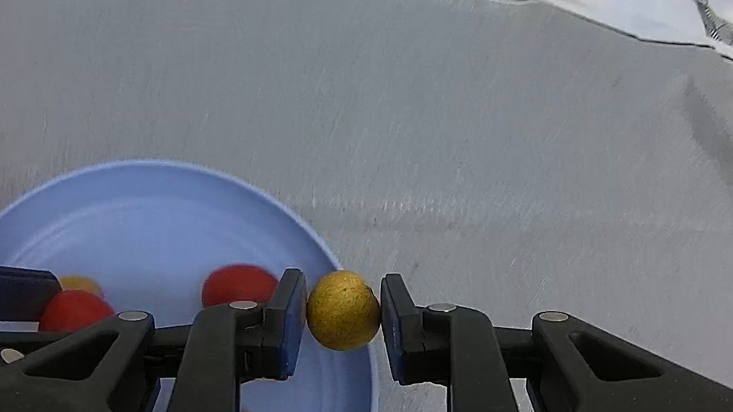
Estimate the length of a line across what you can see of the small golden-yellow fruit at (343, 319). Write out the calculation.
Real size ≈ 2.4 cm
Endpoints: (343, 270), (343, 351)
Size in pixels = 351 − 270 = 81 px
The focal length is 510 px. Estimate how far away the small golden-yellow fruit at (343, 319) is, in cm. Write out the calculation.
Depth = focal length × real size ÷ size in pixels = 510 × 2.4 ÷ 81 = 15.1 cm
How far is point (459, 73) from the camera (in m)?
0.322
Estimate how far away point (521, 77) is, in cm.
32.6
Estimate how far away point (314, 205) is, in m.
0.256
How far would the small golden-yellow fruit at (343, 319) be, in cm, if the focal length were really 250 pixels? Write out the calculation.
Depth = focal length × real size ÷ size in pixels = 250 × 2.4 ÷ 81 = 7.4 cm
